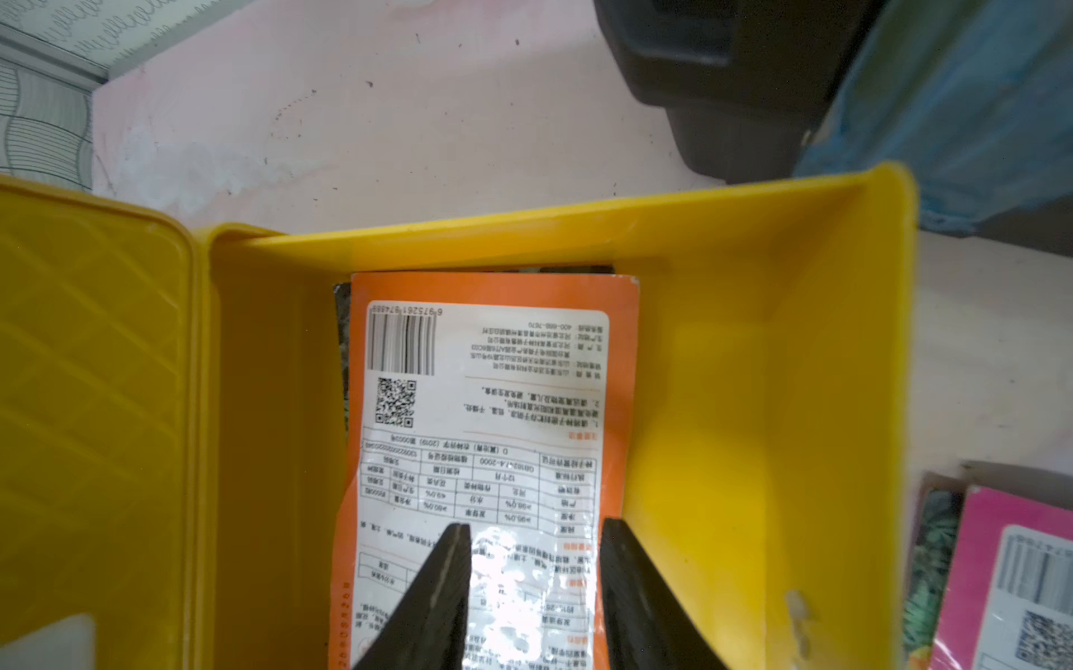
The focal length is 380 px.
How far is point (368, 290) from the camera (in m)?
0.143
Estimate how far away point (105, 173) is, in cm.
45.4
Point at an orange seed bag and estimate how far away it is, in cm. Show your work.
Position in the image: (482, 417)
Edge pixels: (348, 463), (623, 482)
Size in the image = √((623 − 348)² + (482 − 463)²) = 276 px
Physical size ≈ 10.5 cm
Distance = focal length × physical size ÷ size in the image = 380 × 10.5 ÷ 276 = 14.5 cm
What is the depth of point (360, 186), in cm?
27.9
